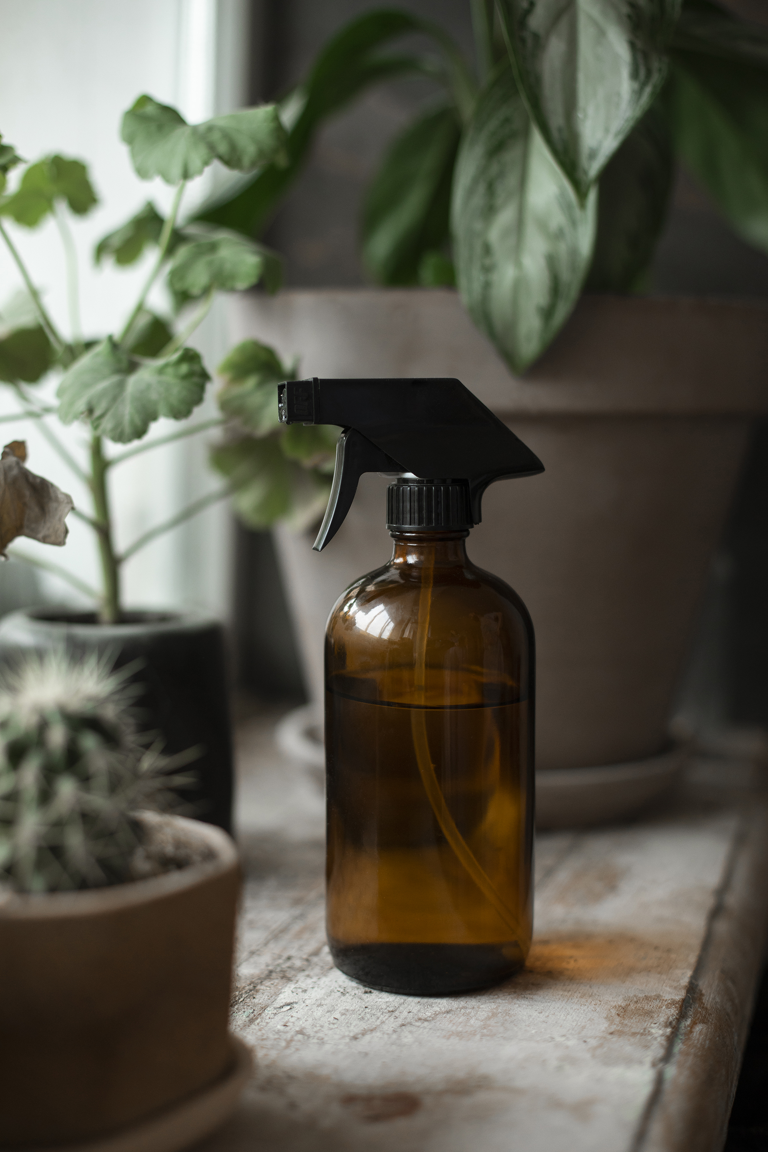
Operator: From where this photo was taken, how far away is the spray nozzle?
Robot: 542 mm
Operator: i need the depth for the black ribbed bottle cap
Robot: 543 mm
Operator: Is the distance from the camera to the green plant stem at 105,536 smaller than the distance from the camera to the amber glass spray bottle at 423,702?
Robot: no
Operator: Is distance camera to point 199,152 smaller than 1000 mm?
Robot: yes
